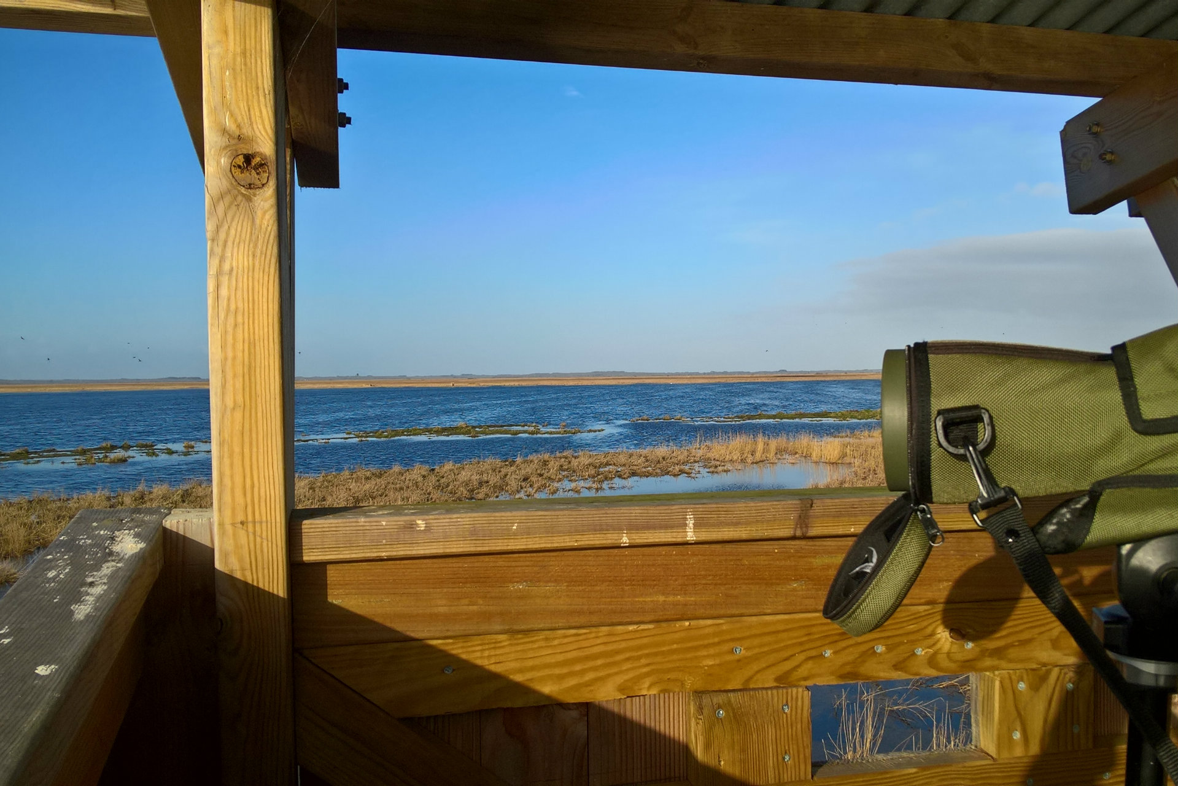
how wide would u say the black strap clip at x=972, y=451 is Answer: 1.0 inches.
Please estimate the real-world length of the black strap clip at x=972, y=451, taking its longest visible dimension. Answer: 2.6 inches.
